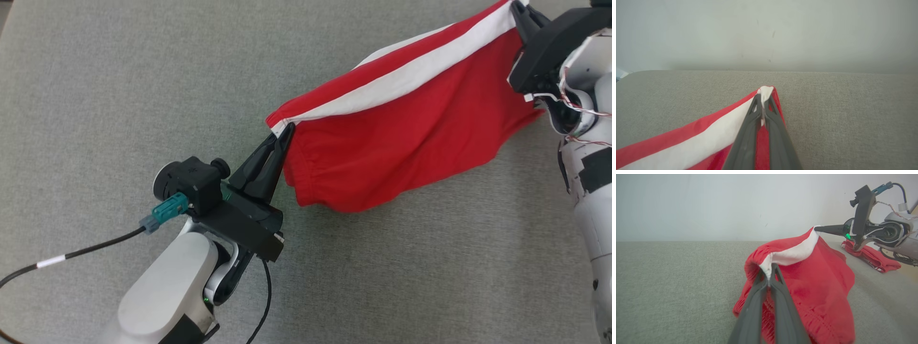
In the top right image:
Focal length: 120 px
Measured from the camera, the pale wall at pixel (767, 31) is 291 mm away.
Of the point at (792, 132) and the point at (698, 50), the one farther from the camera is the point at (698, 50).
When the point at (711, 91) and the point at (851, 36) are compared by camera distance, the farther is the point at (851, 36).
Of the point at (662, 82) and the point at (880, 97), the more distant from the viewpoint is the point at (662, 82).
